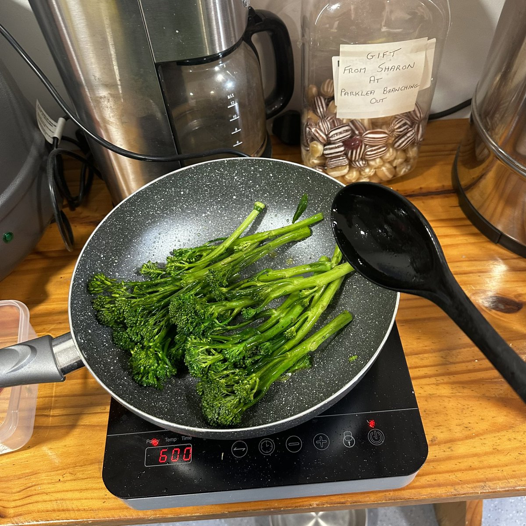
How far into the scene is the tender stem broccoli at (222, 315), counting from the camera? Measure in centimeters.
roughly 60 cm
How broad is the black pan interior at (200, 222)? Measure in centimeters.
roughly 28 cm
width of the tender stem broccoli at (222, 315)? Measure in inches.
roughly 6 in
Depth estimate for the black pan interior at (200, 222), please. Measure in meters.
roughly 0.67 m
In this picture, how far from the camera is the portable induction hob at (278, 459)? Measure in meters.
roughly 0.55 m
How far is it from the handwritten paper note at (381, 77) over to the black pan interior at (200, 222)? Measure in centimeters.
roughly 21 cm
